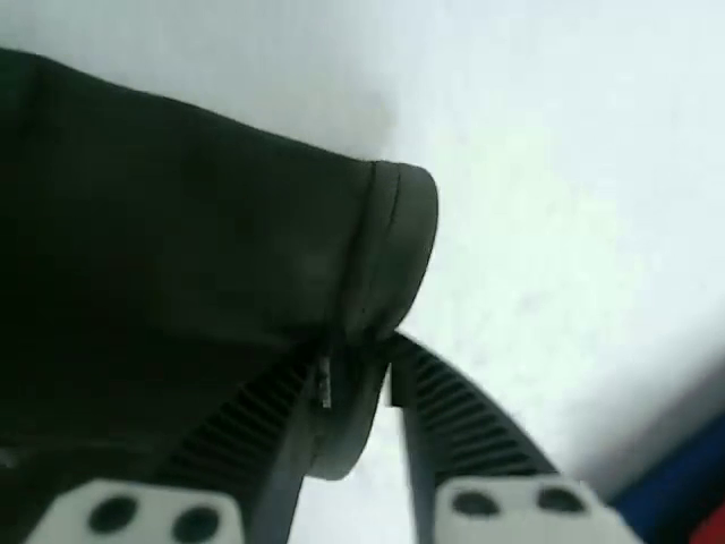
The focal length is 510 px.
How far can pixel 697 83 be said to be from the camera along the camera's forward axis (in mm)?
135

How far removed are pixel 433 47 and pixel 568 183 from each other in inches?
2.09

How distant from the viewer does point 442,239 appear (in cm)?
15.2

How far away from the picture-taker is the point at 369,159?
0.470 ft

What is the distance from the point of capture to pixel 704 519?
0.160 m

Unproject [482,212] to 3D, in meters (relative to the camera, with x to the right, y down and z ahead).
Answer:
(0.031, -0.017, 0.148)

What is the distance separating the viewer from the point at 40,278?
140mm

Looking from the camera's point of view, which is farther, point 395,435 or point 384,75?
point 395,435

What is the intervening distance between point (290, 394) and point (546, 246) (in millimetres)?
89

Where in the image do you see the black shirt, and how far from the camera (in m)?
[171, 261], 0.139 m

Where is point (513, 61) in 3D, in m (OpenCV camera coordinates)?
(0.036, -0.055, 0.134)

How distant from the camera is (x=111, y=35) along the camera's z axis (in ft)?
0.434

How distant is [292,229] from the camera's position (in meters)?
0.134

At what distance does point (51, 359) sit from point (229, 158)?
0.253 feet

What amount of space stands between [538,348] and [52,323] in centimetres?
14.4

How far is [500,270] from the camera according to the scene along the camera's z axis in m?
0.155

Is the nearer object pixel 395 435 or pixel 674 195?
pixel 674 195

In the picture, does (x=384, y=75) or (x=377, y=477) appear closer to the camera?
(x=384, y=75)
